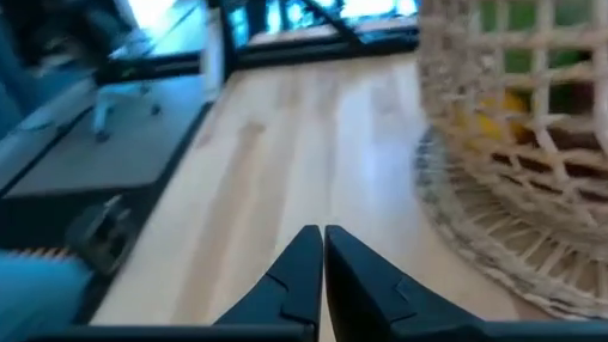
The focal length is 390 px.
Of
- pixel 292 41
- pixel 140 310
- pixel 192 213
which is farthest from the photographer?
pixel 292 41

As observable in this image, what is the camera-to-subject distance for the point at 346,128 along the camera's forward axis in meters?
0.489

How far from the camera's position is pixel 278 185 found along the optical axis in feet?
1.367

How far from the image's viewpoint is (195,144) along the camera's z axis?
51.6 centimetres

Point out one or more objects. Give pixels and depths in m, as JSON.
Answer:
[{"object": "basket", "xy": [546, 147], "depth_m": 0.220}]

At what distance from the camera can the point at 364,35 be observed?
2.146 feet

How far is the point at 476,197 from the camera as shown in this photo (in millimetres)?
340

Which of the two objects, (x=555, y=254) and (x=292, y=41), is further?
(x=292, y=41)

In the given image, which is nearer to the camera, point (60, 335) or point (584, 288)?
point (60, 335)

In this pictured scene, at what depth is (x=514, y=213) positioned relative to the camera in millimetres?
311

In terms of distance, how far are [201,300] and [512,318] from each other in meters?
0.226

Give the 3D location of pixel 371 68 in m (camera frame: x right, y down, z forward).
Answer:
(0.105, -0.160, 0.621)

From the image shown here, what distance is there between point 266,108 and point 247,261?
286mm

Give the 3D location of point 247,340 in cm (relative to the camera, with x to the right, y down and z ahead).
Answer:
(-0.5, 1.5, 3.4)

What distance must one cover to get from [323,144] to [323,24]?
24.5cm

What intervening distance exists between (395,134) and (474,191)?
13.8 centimetres

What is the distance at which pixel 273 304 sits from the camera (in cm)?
6.3

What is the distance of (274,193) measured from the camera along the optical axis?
15.99 inches
